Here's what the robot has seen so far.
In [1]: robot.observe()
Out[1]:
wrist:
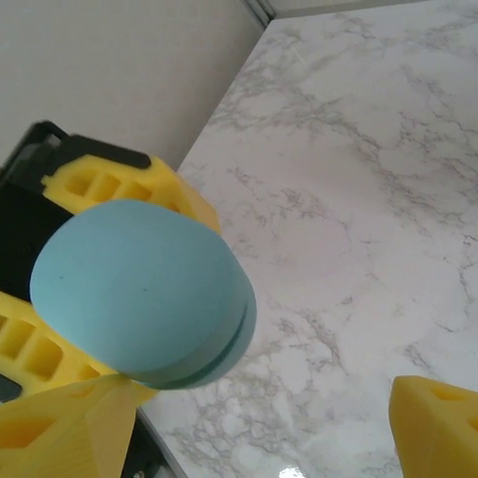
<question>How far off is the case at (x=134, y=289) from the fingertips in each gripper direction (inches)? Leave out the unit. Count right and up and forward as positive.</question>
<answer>(-1.2, 0.9, 0.3)</answer>
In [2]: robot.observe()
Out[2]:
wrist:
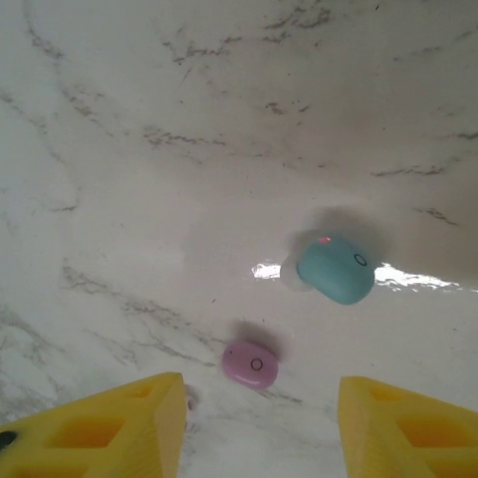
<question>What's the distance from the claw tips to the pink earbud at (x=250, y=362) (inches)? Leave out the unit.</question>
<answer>1.9</answer>
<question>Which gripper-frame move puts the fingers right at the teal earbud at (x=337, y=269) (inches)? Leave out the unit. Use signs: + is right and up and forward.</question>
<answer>(0.8, 0.8, 0.9)</answer>
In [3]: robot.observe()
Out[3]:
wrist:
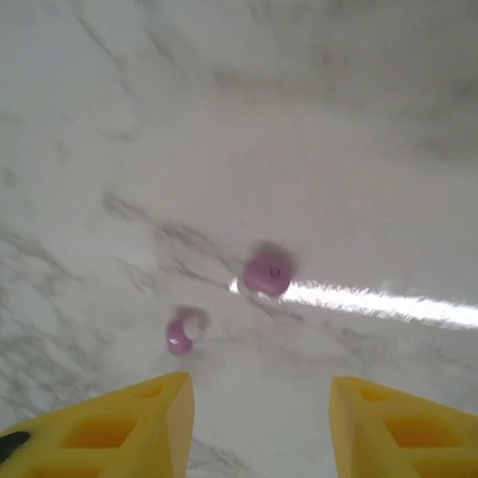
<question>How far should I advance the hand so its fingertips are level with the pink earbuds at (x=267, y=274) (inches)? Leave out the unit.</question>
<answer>3.1</answer>
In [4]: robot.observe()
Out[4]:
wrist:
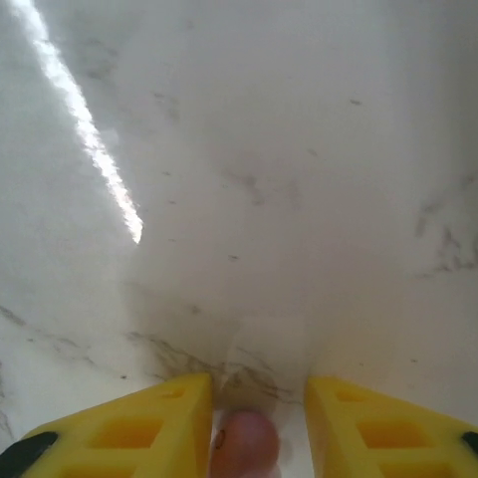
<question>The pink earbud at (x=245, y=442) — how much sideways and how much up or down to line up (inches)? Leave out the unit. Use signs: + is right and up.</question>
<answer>(-0.1, -0.3)</answer>
